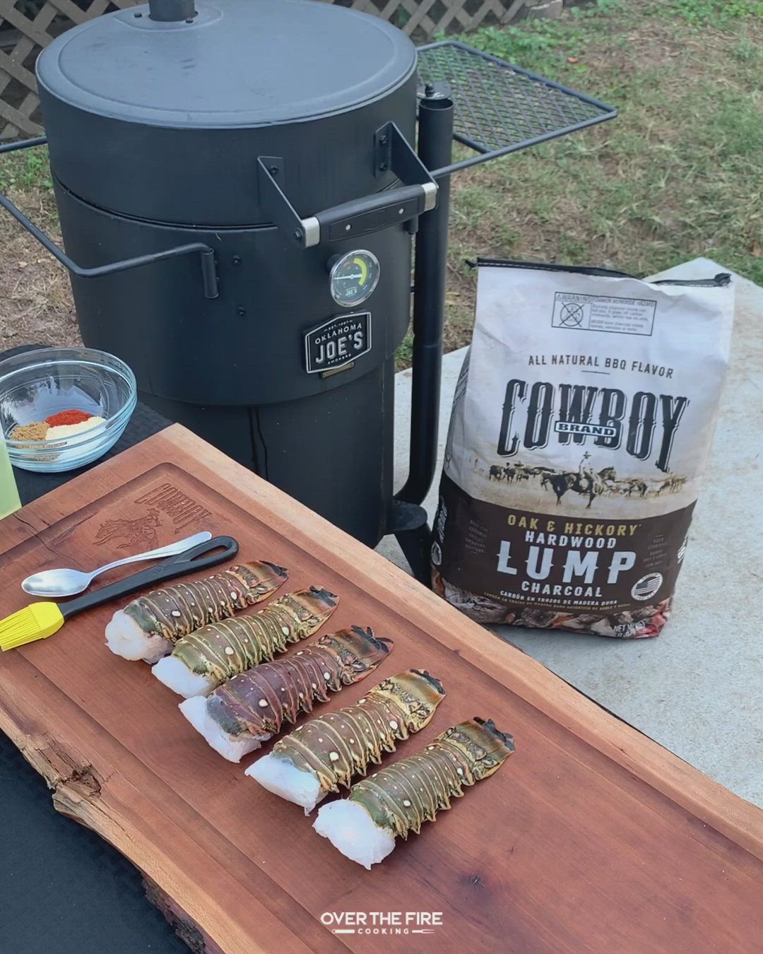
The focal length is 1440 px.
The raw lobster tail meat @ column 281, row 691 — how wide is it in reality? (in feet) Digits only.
0.2

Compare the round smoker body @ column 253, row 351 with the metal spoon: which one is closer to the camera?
metal spoon

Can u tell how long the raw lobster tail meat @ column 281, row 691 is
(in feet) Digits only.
0.6

